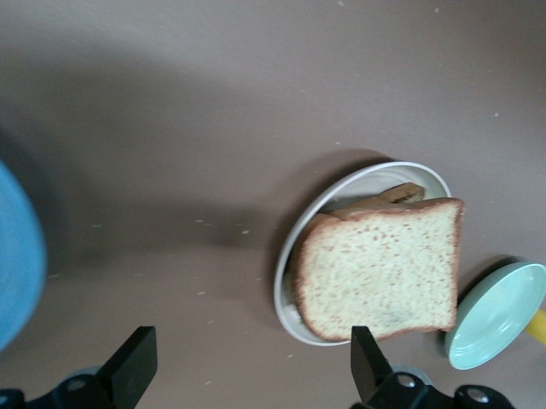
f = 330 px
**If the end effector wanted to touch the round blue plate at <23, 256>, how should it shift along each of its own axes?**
Shift 12.9 cm left, 3.4 cm up and 1.9 cm forward.

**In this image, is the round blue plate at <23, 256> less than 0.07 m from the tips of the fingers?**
no

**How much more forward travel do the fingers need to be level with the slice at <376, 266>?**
10.1 cm more.

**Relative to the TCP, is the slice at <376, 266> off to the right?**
yes

